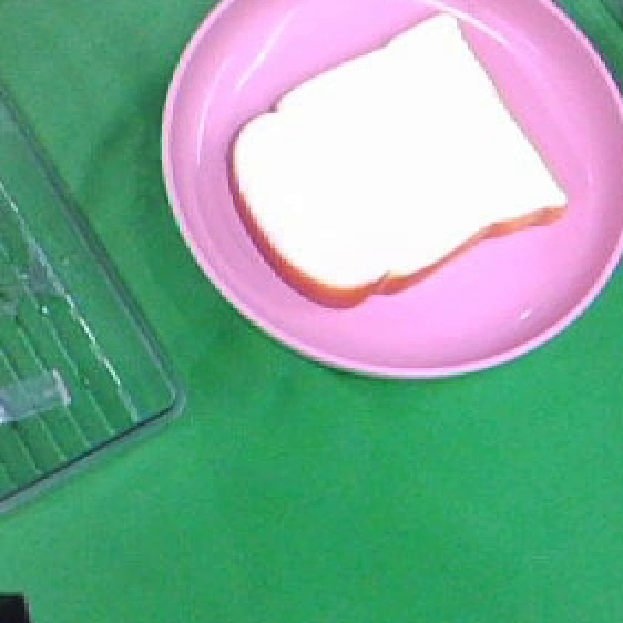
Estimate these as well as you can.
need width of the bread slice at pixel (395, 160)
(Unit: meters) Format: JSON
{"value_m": 0.132}

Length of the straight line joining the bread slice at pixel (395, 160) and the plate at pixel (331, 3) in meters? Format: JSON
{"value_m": 0.089}

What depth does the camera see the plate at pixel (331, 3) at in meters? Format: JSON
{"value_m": 0.513}

